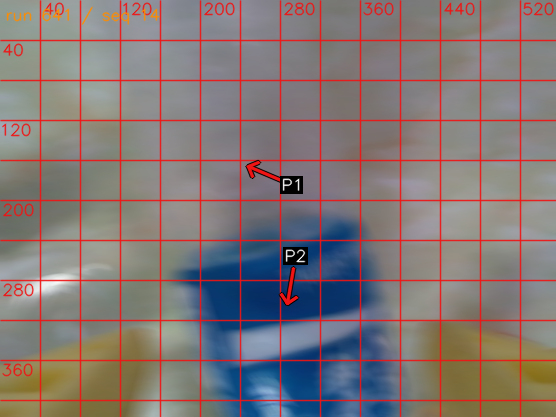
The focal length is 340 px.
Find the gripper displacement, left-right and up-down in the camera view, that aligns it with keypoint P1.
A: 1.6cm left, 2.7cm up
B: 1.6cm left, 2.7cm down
A: 1.6cm left, 2.7cm up
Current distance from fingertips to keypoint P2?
1.3cm
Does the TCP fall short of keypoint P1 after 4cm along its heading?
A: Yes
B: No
A: Yes
